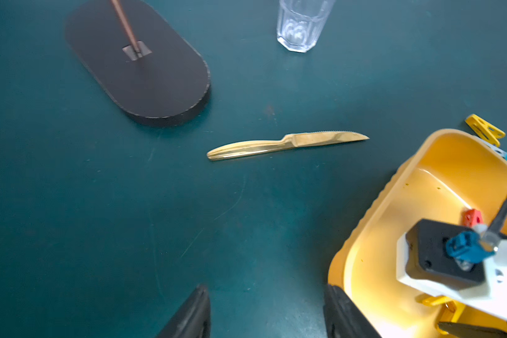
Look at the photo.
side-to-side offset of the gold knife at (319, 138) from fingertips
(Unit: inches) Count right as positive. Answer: 2.6
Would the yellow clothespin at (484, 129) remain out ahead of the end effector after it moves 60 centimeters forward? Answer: Nope
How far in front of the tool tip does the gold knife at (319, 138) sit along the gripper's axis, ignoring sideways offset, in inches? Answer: 8.3
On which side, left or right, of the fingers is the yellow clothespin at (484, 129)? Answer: right
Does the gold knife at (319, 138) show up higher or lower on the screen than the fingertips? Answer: Higher
